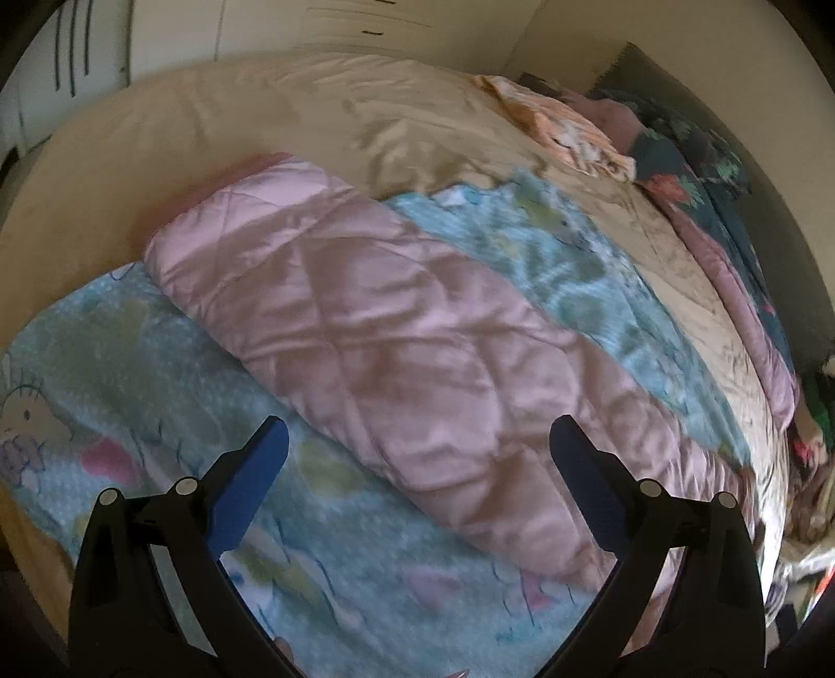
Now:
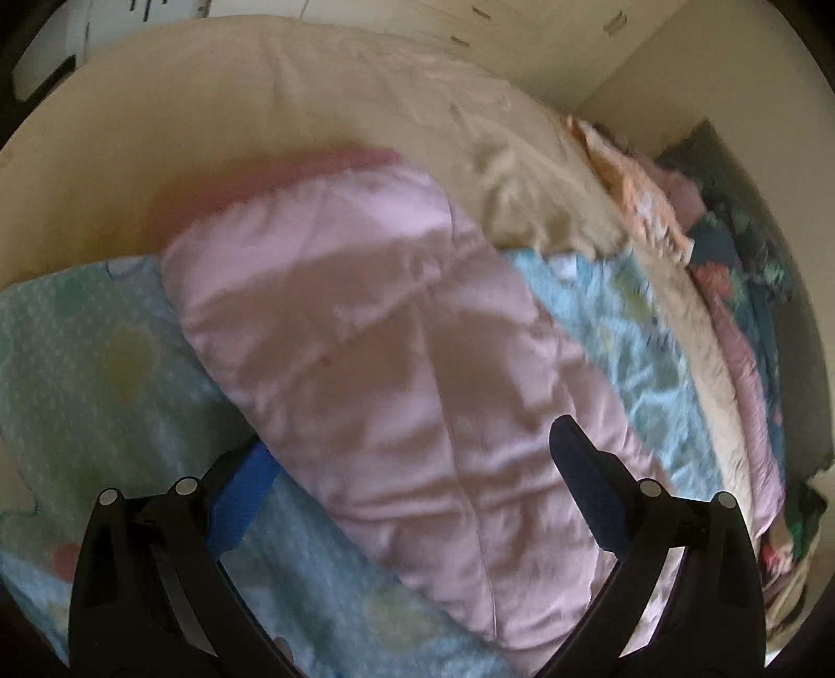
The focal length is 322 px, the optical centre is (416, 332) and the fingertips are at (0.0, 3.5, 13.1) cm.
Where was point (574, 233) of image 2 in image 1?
[467, 171]
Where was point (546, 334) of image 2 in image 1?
[409, 241]
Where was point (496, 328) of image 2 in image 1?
[357, 242]
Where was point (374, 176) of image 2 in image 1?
[263, 174]
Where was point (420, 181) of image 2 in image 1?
[299, 167]
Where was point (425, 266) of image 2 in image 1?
[303, 219]
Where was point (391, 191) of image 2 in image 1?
[277, 179]
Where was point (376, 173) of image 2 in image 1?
[265, 172]
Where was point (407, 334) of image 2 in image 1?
[287, 256]
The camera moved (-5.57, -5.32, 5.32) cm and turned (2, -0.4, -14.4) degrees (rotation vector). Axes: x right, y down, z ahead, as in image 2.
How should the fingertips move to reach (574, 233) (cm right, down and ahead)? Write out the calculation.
Same point in image 1: (467, 171)
Lens distortion: too large to triangulate
Estimated depth ≈ 28.3 cm
Right of the camera ≈ 15.7 cm
Down from the camera ≈ -9.8 cm
From the fingertips = (right, down, depth) − fingertips = (15.7, -9.8, 28.3) − (0.0, 3.5, 13.1) = (15.7, -13.3, 15.2) cm
Between the fingers? no
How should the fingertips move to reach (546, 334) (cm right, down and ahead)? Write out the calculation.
Same point in image 1: (409, 241)
Lens distortion: small
With the camera's turn undone = (409, 241) rotated by (-2, 0.4, 14.4) degrees = (433, 254)
Parallax in x = 433 − 546 = -113 px
Pixels from centre = 433 − 416 = 17 px
Depth = (focal length × move right − pixels from centre × move ahead) ÷ parallax = (322 × (-5.57) − 17 × 5.32) ÷ (-113) = (-1793.54 − 90.44) ÷ (-113) = -1883.98 ÷ (-113) = 16.7 cm
Right of the camera ≈ 7.1 cm
Down from the camera ≈ 0.1 cm
From the fingertips = (right, down, depth) − fingertips = (7.1, 0.1, 16.7) − (0.0, 3.5, 13.1) = (7.1, -3.4, 3.6) cm
Between the fingers? no
